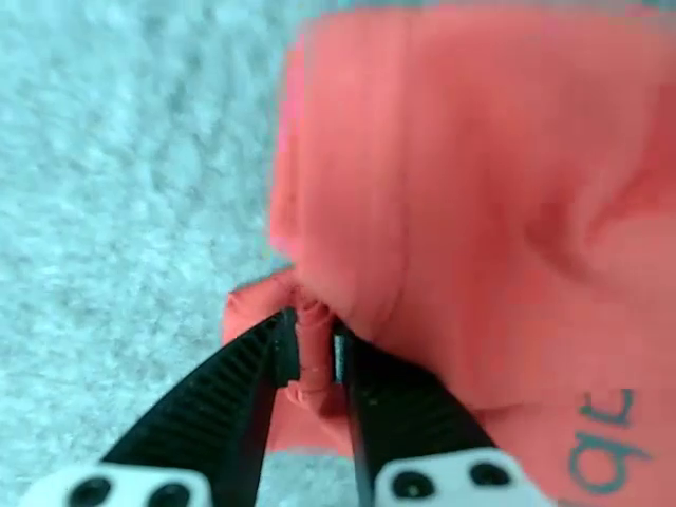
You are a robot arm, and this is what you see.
* **the surface at <67, 151> z distance from camera:** 100mm
* **the surface at <88, 47> depth from viewpoint:** 89mm
* **depth to the surface at <105, 260>:** 117mm
* **depth at the surface at <113, 149>:** 101mm
* **true distance the surface at <67, 151> to the surface at <105, 260>:** 28mm
* **the surface at <130, 177> z distance from camera:** 105mm
* **the surface at <107, 111> distance to camera:** 96mm
* **the surface at <395, 433> z-depth:** 87mm
